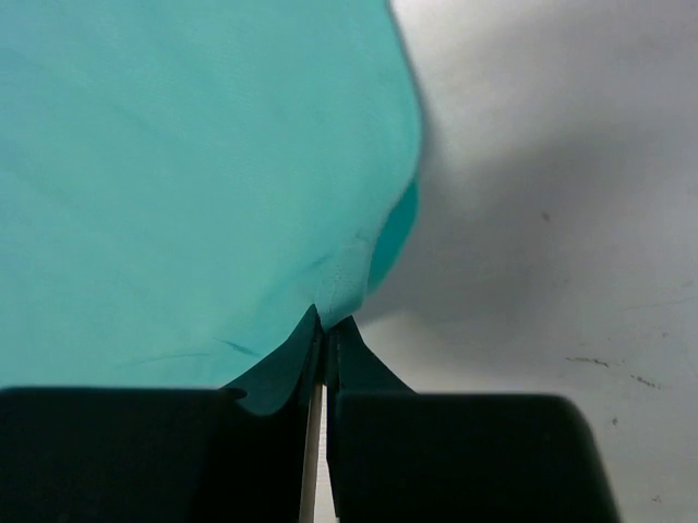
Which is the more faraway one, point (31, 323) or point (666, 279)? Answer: point (31, 323)
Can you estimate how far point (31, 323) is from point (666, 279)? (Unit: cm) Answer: 33 cm
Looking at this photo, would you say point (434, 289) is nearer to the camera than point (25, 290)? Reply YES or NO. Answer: YES
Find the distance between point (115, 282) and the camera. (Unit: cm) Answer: 22 cm
